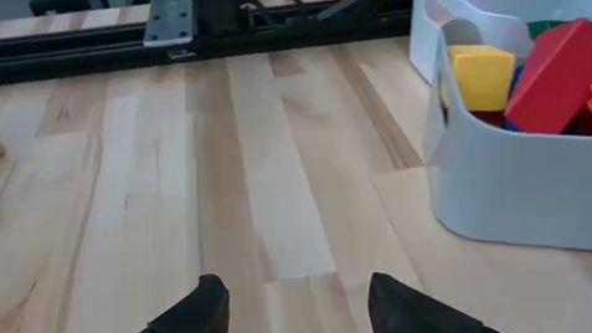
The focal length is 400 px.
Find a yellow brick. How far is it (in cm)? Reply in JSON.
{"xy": [483, 65], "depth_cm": 22.5}
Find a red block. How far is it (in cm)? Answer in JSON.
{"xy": [574, 59], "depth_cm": 19.6}
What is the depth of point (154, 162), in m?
0.315
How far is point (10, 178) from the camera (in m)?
0.312
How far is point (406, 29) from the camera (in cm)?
43.7
